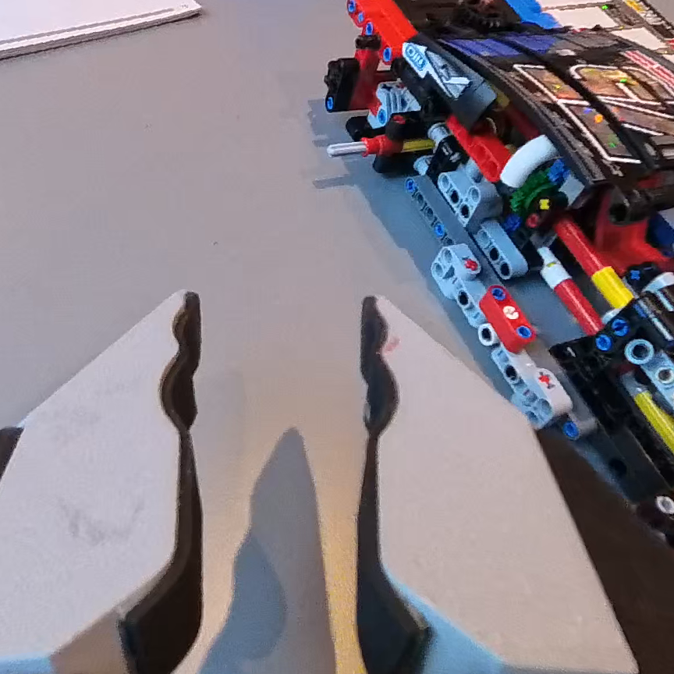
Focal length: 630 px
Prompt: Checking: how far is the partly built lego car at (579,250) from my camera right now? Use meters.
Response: It's roughly 0.212 meters from the lens.

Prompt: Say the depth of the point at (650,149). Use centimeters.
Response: Roughly 20.3 centimeters.

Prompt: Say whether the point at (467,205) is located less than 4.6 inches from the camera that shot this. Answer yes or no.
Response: No.

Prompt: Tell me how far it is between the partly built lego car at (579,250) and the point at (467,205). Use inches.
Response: Roughly 2.0 inches in a straight line.

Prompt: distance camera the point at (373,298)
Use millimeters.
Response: It's about 134 millimeters away.

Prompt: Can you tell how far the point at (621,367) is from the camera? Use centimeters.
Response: The point at (621,367) sits about 20.4 centimeters away.

